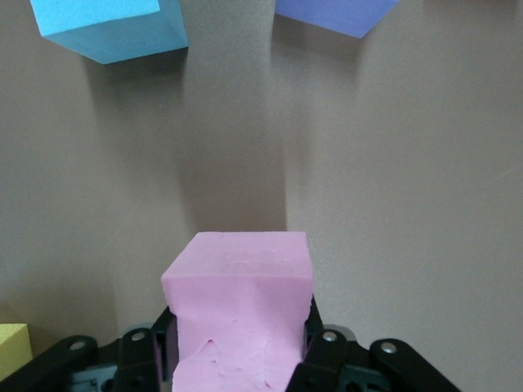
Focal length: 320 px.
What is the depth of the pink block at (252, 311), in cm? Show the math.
True size ≈ 5.7 cm
Edges: (172, 311), (308, 311)
Size in pixels = 308 - 172 = 136 px
Depth = focal length × true size / size in pixels = 320 × 5.7 / 136 = 13.4 cm
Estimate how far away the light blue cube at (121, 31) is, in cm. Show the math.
True size ≈ 7.7 cm
Edges: (40, 31), (185, 31)
Size in pixels = 185 - 40 = 145 px
Depth = focal length × true size / size in pixels = 320 × 7.7 / 145 = 17.0 cm
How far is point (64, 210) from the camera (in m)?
0.23
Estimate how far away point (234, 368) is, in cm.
13.1
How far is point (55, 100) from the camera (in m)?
0.22
